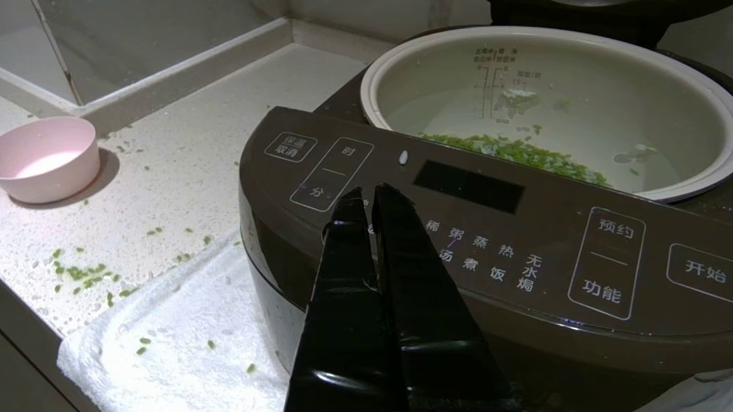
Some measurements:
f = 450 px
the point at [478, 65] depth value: 0.407 metres
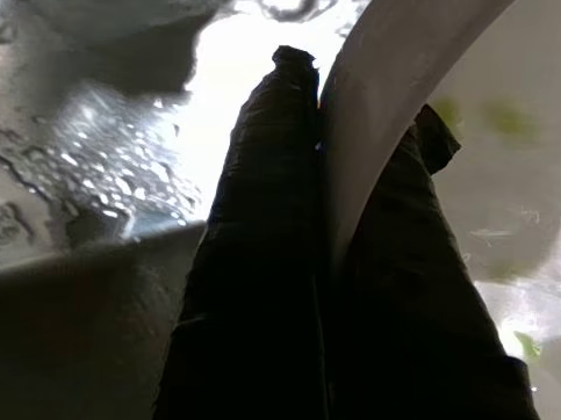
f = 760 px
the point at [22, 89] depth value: 0.389 metres
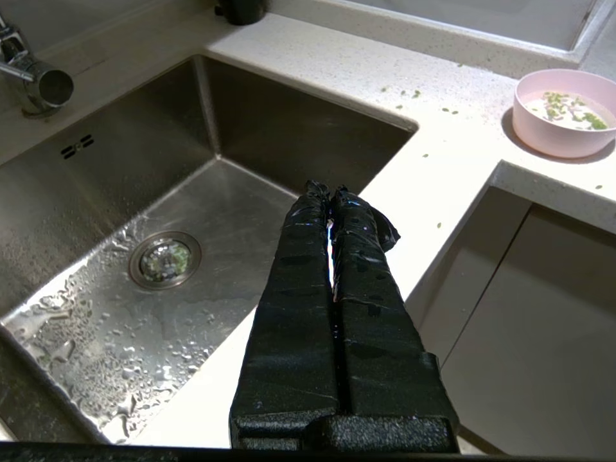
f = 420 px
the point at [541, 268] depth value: 0.532 metres
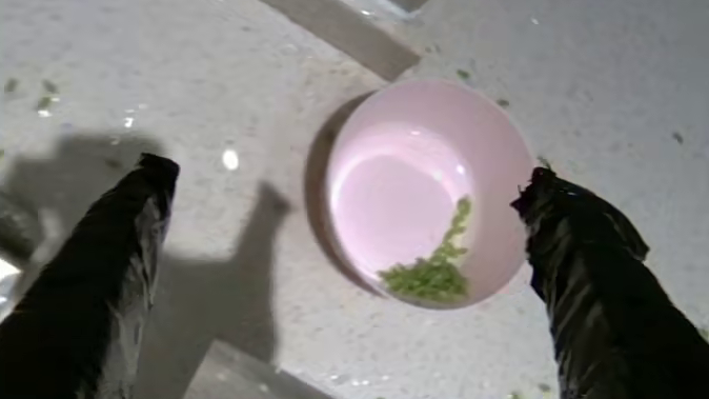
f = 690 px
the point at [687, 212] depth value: 0.507 metres
